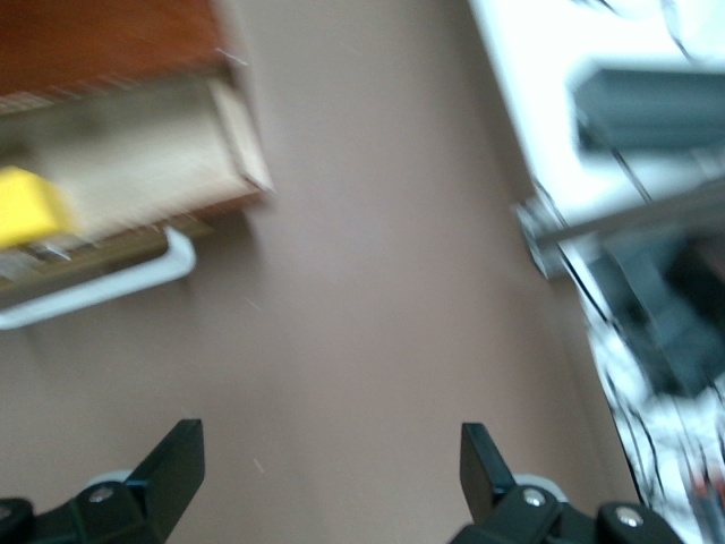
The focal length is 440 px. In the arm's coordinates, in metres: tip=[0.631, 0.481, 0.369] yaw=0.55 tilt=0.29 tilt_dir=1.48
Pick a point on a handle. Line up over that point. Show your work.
Handle: at (170, 266)
Where the gripper would land: (299, 359)
Gap right in the picture ≈ -0.148 m
Gap up in the picture ≈ 0.108 m
Picture right, in the arm's axes = (cos(yaw), sin(yaw)) = (cos(0.55), sin(0.55)) = (0.853, 0.523)
Picture up, in the arm's axes = (-sin(yaw), cos(yaw)) = (-0.523, 0.853)
Move = gap right * picture right + gap up * picture up = -0.148 * (0.853, 0.523) + 0.108 * (-0.523, 0.853) = (-0.183, 0.015) m
Goal = tip + move = (0.631, 0.481) + (-0.183, 0.015) = (0.448, 0.496) m
Distance to move = sqrt((-0.183)^2 + 0.015^2) = 0.184 m
Lined up already (within 0.02 m)? 0.184 >= 0.02, so no
